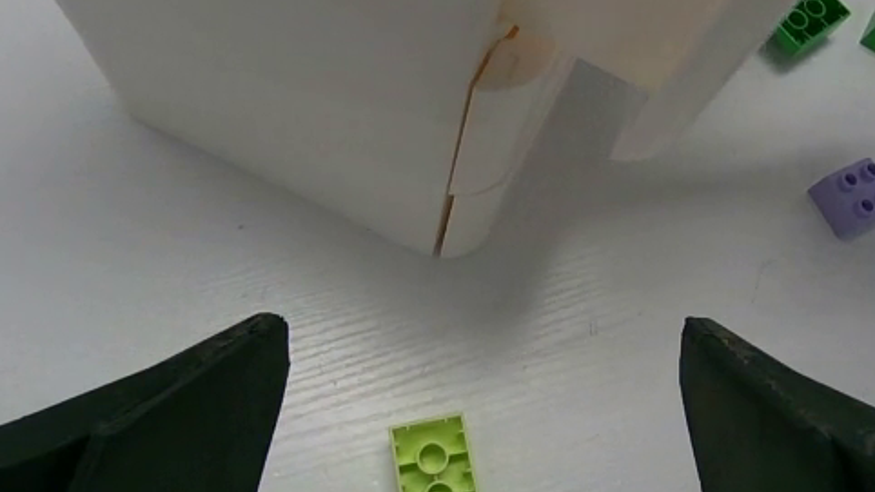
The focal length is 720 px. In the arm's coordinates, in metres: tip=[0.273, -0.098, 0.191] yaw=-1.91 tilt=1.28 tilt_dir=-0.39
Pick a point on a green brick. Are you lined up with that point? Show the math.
Green brick: pixel (432, 449)
Going straight down, the gripper lands at: (422, 437)
Gap right in the picture: about 0.005 m
Gap up in the picture: about -0.005 m
Picture right, in the arm's axes = (cos(yaw), sin(yaw)) = (cos(-1.91), sin(-1.91)) = (-0.333, -0.943)
Picture up, in the arm's axes = (-sin(yaw), cos(yaw)) = (0.943, -0.333)
Move = gap right * picture right + gap up * picture up = 0.005 * (-0.333, -0.943) + (-0.005) * (0.943, -0.333) = (-0.006, -0.003) m
Goal = tip + move = (0.273, -0.098) + (-0.006, -0.003) = (0.267, -0.101) m
Length of the move = sqrt((-0.006)^2 + (-0.003)^2) = 0.007 m
Lined up (within 0.02 m)? 0.007 < 0.02, so yes
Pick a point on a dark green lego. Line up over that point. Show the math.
Dark green lego: pixel (819, 9)
Going straight down, the gripper lands at: (422, 437)
Gap right in the picture: about 0.216 m
Gap up in the picture: about 0.246 m
Picture right, in the arm's axes = (cos(yaw), sin(yaw)) = (cos(-1.91), sin(-1.91)) = (-0.333, -0.943)
Picture up, in the arm's axes = (-sin(yaw), cos(yaw)) = (0.943, -0.333)
Move = gap right * picture right + gap up * picture up = 0.216 * (-0.333, -0.943) + 0.246 * (0.943, -0.333) = (0.160, -0.286) m
Goal = tip + move = (0.273, -0.098) + (0.160, -0.286) = (0.433, -0.384) m
Length of the move = sqrt(0.160^2 + (-0.286)^2) = 0.328 m
Already lined up (within 0.02 m)? 0.328 >= 0.02, so no
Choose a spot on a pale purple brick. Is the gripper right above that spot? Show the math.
Pale purple brick: pixel (852, 198)
Going straight down, the gripper lands at: (422, 437)
Gap right in the picture: about 0.218 m
Gap up in the picture: about 0.128 m
Picture right, in the arm's axes = (cos(yaw), sin(yaw)) = (cos(-1.91), sin(-1.91)) = (-0.333, -0.943)
Picture up, in the arm's axes = (-sin(yaw), cos(yaw)) = (0.943, -0.333)
Move = gap right * picture right + gap up * picture up = 0.218 * (-0.333, -0.943) + 0.128 * (0.943, -0.333) = (0.048, -0.248) m
Goal = tip + move = (0.273, -0.098) + (0.048, -0.248) = (0.321, -0.346) m
Length of the move = sqrt(0.048^2 + (-0.248)^2) = 0.253 m
Lined up (within 0.02 m)? 0.253 >= 0.02, so no
